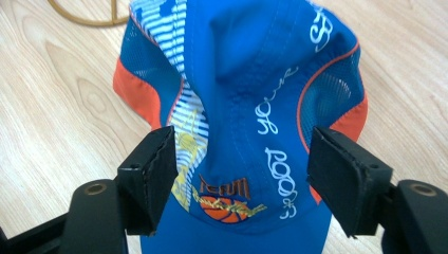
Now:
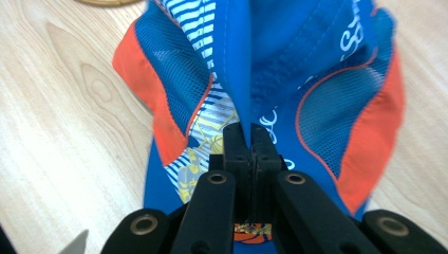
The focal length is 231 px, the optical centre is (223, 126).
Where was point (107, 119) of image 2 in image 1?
[101, 128]
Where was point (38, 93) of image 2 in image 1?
[37, 106]
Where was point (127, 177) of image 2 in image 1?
hidden
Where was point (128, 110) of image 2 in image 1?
[120, 120]
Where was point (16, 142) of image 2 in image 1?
[16, 151]
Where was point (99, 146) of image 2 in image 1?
[94, 153]
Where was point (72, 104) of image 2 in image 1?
[69, 115]
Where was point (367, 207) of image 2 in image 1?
hidden
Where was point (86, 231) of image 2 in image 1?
hidden
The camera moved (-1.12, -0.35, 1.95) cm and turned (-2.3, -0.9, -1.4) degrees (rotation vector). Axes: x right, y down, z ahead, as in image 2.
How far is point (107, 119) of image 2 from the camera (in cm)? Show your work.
Match in image 1: (101, 128)
Lens distortion: small
Corrected for the turn = (101, 128) rotated by (2.3, 0.9, 1.4) degrees = (106, 116)
Disparity in y = 116 - 119 = -3 px, too small to triangulate
Depth ≈ 19.3 cm
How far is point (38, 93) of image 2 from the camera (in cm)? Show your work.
Match in image 1: (37, 106)
Lens distortion: small
Corrected for the turn = (37, 106) rotated by (2.3, 0.9, 1.4) degrees = (43, 92)
Disparity in x = 43 - 38 = 5 px, too small to triangulate
Depth ≈ 20.2 cm
